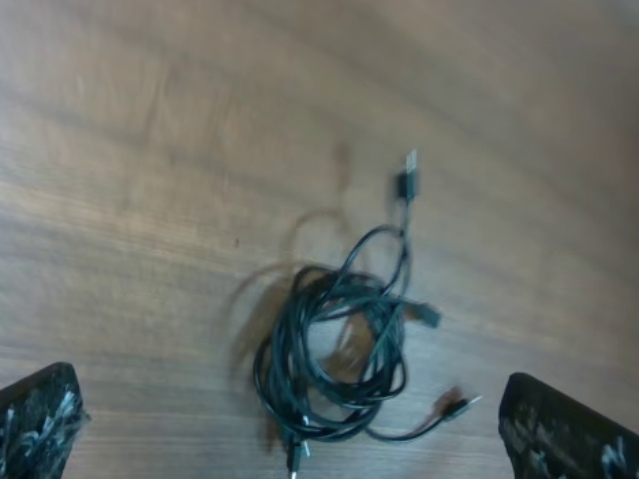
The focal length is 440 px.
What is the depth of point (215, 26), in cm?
25.1
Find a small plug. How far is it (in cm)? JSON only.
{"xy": [407, 178], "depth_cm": 32.1}
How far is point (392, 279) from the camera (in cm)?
31.4
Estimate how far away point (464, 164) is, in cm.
36.0
